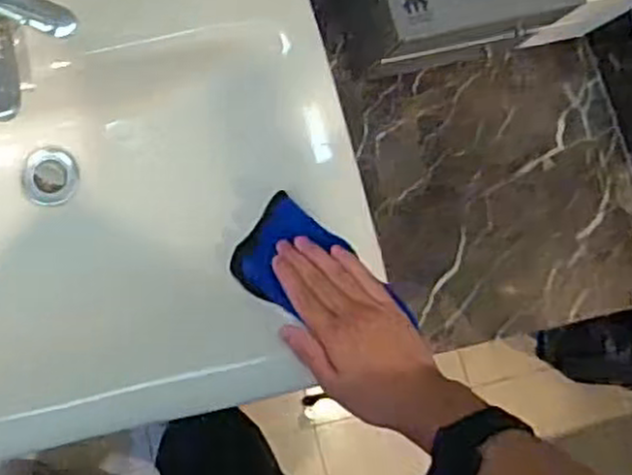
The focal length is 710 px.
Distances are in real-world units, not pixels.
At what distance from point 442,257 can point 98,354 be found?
35.0cm

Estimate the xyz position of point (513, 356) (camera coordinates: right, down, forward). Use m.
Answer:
(0.345, 0.208, 1.480)

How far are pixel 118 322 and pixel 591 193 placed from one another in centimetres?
48.7

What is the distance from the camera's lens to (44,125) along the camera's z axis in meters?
0.674

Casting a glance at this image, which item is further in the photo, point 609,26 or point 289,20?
point 609,26

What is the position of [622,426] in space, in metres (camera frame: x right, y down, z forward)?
(0.545, 0.335, 1.551)

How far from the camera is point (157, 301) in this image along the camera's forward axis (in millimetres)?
694

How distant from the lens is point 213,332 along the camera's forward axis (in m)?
0.681

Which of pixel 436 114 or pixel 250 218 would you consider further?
pixel 436 114

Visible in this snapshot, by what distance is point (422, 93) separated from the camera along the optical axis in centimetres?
75.1

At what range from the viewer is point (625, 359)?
1.237 metres

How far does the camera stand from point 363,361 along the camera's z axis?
0.577 metres

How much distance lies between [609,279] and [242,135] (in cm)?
38.6

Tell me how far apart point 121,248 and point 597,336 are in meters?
0.831

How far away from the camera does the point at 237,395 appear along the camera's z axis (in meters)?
0.660

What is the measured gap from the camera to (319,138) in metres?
0.631

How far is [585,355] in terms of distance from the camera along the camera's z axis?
127.2cm

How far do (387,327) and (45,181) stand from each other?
0.357m

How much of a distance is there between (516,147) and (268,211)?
0.283m

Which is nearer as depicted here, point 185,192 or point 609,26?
point 185,192

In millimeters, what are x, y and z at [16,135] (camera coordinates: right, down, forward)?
(-303, -102, 670)
